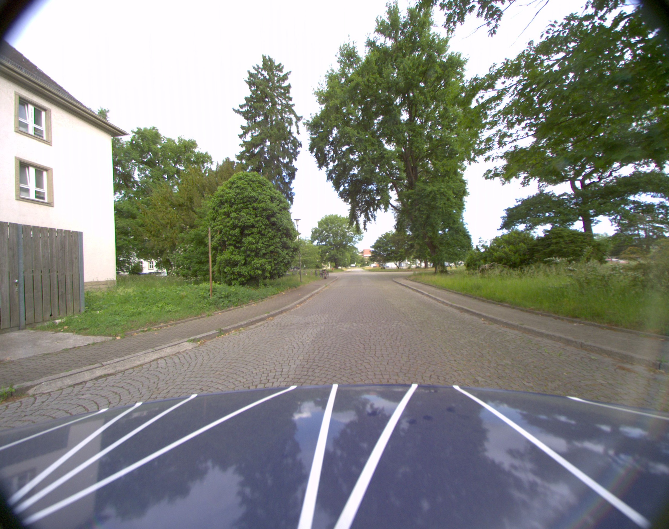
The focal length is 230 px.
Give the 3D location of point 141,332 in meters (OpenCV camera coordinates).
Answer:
(-4.87, 1.63, 5.89)

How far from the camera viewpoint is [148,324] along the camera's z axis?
630 centimetres

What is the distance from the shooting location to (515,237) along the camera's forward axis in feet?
54.2

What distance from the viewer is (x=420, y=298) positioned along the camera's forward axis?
39.0 ft

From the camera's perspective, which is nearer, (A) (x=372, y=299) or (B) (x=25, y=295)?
(B) (x=25, y=295)

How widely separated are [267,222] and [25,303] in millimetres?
9221

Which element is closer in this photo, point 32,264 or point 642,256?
point 32,264

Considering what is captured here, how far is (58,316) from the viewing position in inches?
248

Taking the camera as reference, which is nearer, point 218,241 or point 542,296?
point 542,296

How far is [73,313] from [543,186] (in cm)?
1189

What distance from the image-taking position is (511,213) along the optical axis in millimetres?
22358

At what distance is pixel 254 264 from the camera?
40.3 ft

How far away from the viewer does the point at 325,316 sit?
7.93 m

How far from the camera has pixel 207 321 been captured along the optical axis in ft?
24.0

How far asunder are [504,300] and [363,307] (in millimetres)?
4963

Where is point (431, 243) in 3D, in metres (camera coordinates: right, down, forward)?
(10.74, -2.67, 26.26)

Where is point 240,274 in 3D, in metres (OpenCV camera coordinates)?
(-5.02, 0.37, 12.32)

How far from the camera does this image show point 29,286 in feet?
19.0

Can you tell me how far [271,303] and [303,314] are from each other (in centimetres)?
290

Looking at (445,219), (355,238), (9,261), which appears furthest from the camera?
(355,238)

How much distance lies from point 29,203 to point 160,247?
6937 mm

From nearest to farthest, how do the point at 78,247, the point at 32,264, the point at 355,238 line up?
the point at 32,264 → the point at 78,247 → the point at 355,238

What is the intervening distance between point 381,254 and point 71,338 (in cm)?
6453
